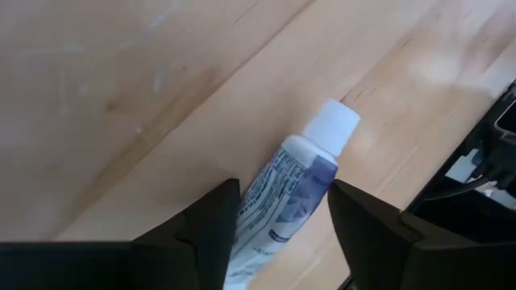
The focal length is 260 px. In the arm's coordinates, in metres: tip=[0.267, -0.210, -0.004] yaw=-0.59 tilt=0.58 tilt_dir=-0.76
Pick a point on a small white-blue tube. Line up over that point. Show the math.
Small white-blue tube: pixel (294, 189)
Where the gripper would land: (277, 187)
Offset right in the picture ≈ -0.009 m, ignoring height (the point only appears right of the landing spot because of the viewpoint)
Offset up in the picture ≈ 0.015 m
Picture right, in the arm's axes = (cos(yaw), sin(yaw)) = (cos(-0.59), sin(-0.59)) = (0.831, -0.556)
Picture up, in the arm's axes = (-sin(yaw), cos(yaw)) = (0.556, 0.831)
Move = offset right × picture right + offset up × picture up = -0.009 × (0.831, -0.556) + 0.015 × (0.556, 0.831) = (0.001, 0.017) m
New position = tip + move = (0.267, -0.210) + (0.001, 0.017) = (0.268, -0.193) m
Length of the move = √(0.001² + 0.017²) = 0.017 m
Lined up already (within 0.02 m)? 0.017 < 0.02, so yes
